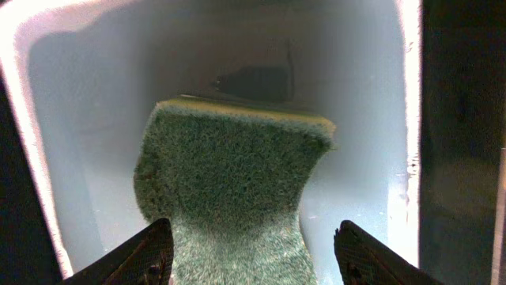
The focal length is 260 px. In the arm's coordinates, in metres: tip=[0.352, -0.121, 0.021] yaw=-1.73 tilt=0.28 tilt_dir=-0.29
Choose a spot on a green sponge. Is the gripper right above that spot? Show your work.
Green sponge: at (233, 190)
Where the gripper would land: (252, 233)
Offset right in the picture: about -0.007 m
Offset up in the picture: about 0.018 m
Picture right, in the arm's axes = (cos(yaw), sin(yaw)) = (cos(-1.73), sin(-1.73)) = (-0.159, -0.987)
Picture up, in the arm's axes = (-sin(yaw), cos(yaw)) = (0.987, -0.159)
Move = offset right * picture right + offset up * picture up = -0.007 * (-0.159, -0.987) + 0.018 * (0.987, -0.159) = (0.019, 0.004) m
Target = tip + move = (0.352, -0.121) + (0.019, 0.004) = (0.371, -0.117) m
Length of the move = sqrt(0.019^2 + 0.004^2) = 0.019 m
Lined up (within 0.02 m)? 0.019 < 0.02, so yes
